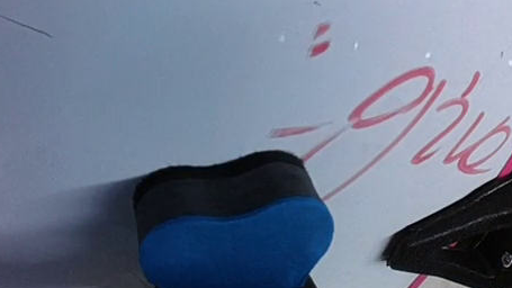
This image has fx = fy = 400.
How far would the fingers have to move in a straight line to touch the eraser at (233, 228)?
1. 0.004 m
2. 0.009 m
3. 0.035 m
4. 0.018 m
3. 0.035 m
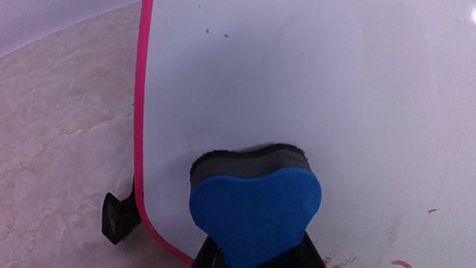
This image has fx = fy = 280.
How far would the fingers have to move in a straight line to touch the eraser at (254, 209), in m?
0.024 m
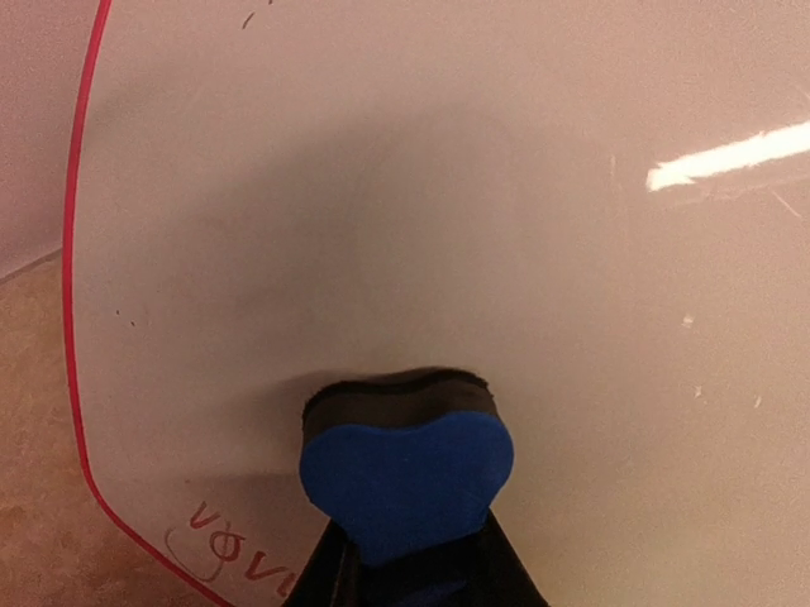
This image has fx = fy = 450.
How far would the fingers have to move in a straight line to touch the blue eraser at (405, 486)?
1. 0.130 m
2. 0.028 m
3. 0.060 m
2. 0.028 m
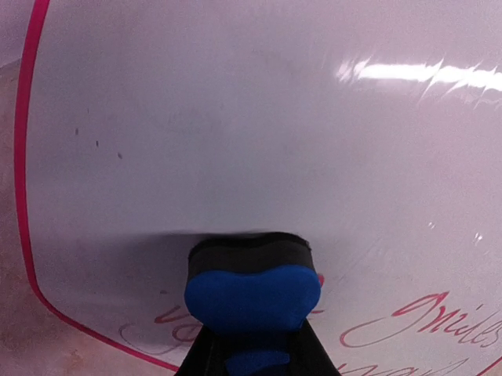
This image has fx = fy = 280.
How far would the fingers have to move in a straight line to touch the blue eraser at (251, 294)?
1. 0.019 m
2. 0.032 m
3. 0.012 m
2. 0.032 m
